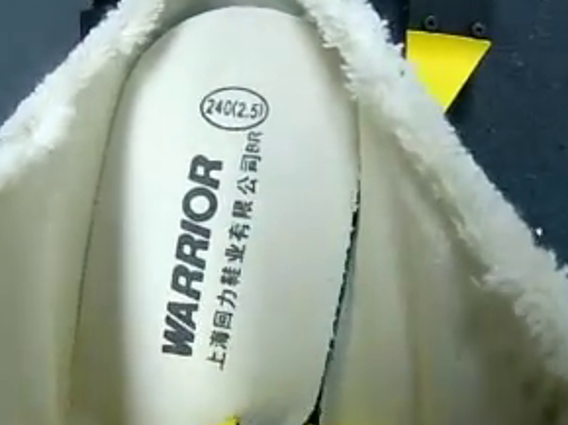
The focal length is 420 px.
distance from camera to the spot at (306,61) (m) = 0.10
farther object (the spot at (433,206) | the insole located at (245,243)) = insole located at (245,243)
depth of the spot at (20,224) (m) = 0.07
